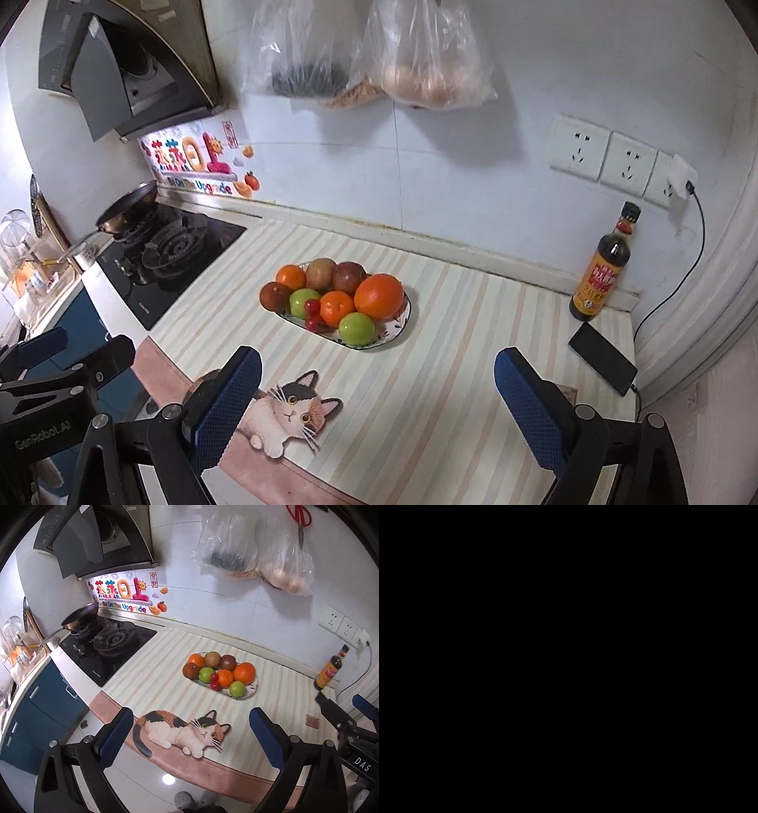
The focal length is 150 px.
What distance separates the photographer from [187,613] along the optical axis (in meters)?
0.67

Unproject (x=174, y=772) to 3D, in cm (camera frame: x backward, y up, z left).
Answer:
(-33.2, -30.5, 4.5)

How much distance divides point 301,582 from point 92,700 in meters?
0.82

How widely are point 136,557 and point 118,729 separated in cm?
62.7

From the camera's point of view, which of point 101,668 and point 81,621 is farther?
point 81,621

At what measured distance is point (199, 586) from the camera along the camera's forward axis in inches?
20.98

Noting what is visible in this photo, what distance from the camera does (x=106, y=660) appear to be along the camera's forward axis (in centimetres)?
62.0

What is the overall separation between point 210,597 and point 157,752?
59.6 centimetres

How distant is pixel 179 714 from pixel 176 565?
0.58 metres

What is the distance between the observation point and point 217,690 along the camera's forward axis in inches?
18.64

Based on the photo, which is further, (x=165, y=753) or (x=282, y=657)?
(x=282, y=657)

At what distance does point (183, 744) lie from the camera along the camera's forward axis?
1.268 feet

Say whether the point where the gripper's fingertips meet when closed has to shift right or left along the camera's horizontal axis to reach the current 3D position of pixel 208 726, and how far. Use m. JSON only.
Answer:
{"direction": "right", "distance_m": 0.055}

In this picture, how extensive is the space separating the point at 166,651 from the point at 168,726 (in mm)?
342

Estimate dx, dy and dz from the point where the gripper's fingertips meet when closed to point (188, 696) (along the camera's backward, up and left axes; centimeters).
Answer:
(-36.7, -6.9, 0.8)

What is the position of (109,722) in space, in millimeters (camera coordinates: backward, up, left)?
(-426, -197, 288)

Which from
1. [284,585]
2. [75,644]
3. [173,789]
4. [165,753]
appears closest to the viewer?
[284,585]

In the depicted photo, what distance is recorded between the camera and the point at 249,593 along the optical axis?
17.97 inches

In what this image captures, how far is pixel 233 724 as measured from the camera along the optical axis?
0.42 meters

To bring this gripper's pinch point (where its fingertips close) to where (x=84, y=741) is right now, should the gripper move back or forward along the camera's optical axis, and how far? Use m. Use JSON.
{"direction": "back", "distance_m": 0.069}

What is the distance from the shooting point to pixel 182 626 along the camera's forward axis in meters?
0.72

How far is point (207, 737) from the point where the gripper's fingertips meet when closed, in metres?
0.33

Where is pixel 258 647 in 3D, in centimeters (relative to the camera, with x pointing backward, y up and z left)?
(-59.3, 8.3, -29.8)

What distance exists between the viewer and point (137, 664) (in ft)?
1.96

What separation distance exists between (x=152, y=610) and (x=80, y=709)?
1.24m

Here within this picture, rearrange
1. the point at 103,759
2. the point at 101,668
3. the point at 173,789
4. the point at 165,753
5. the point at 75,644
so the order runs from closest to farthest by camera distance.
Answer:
the point at 103,759
the point at 165,753
the point at 101,668
the point at 75,644
the point at 173,789

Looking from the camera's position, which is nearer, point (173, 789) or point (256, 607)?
point (256, 607)
